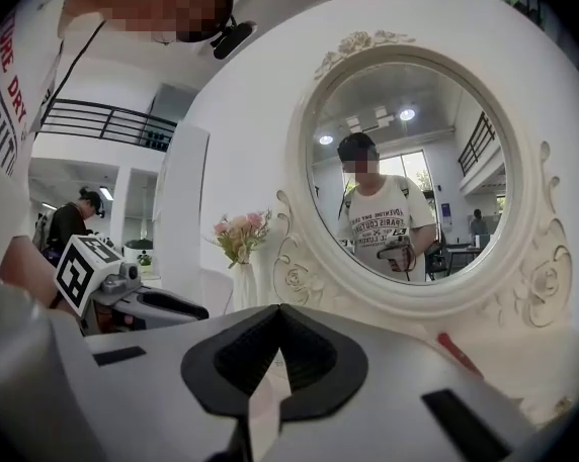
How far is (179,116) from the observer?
2562 millimetres

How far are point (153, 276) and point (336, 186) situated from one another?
4.081 feet

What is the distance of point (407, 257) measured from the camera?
247mm

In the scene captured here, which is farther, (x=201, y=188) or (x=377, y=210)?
(x=201, y=188)

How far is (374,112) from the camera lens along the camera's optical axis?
0.963ft

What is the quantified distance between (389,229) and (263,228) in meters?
0.304

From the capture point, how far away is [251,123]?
1.902ft

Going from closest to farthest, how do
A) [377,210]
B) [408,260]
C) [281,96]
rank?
[408,260] → [377,210] → [281,96]

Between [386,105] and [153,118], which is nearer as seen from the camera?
[386,105]

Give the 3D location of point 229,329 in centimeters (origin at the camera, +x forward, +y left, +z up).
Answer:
(6.5, 2.9, -4.9)

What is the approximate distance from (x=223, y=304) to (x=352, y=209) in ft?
2.257

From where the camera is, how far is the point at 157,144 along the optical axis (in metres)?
2.366

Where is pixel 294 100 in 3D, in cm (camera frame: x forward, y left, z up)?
(41.5, -2.1, 43.1)

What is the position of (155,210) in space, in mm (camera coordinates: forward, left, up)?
(1189, 1314, 199)

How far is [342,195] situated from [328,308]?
0.839ft

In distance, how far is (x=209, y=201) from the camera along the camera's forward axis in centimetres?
83.1

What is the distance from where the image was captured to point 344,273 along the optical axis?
28.4 cm

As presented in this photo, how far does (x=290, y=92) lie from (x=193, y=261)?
1032 mm

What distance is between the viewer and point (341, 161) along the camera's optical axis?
0.345 m

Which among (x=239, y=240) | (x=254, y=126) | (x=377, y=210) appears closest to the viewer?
(x=377, y=210)

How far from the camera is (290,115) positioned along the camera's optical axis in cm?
42.2

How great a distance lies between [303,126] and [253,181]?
0.254 meters

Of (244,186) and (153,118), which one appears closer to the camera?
(244,186)
